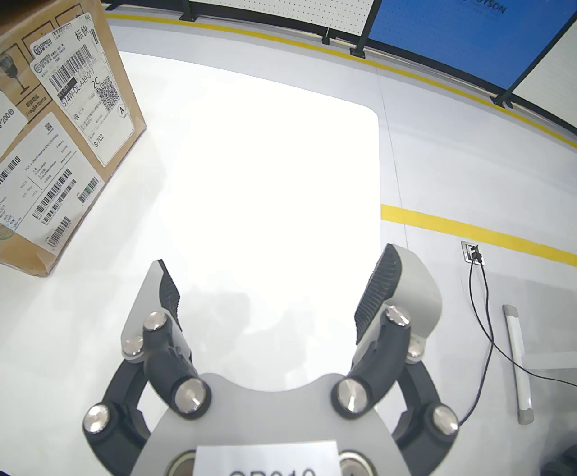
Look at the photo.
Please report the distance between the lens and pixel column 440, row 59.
roughly 72.5 in

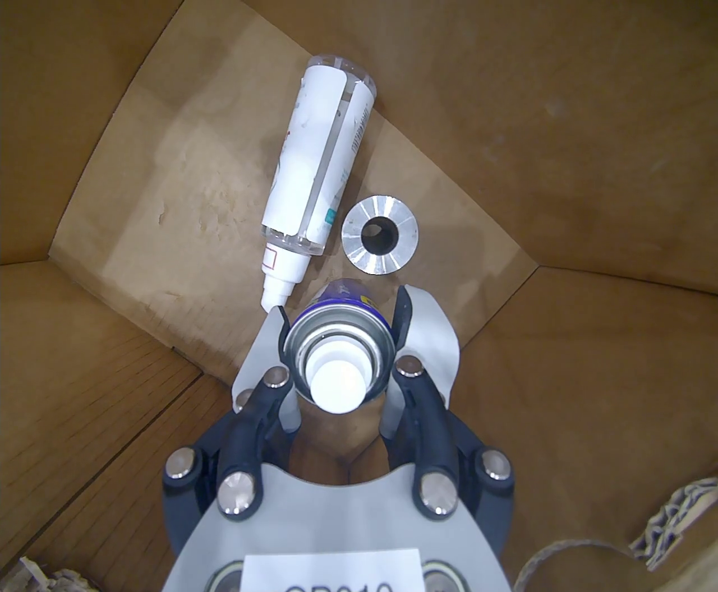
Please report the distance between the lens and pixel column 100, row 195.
roughly 6.8 in

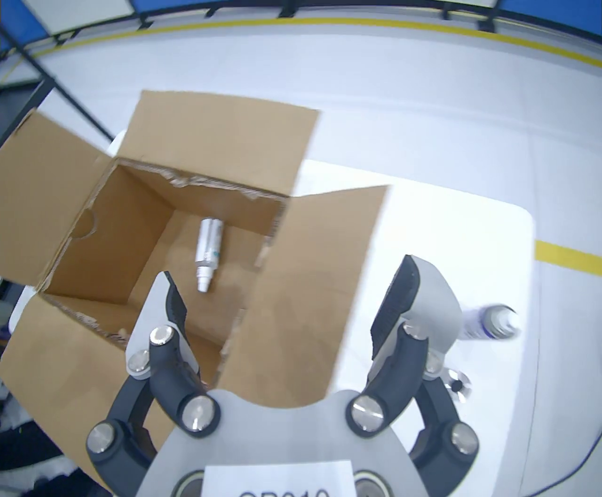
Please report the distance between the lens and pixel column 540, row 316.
roughly 32.0 in

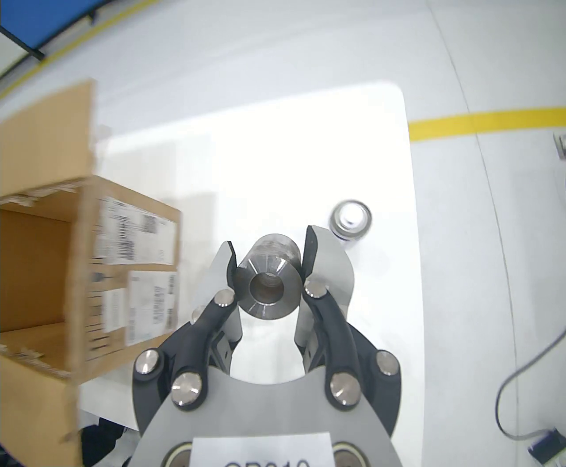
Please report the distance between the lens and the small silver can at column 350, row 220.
roughly 8.2 in

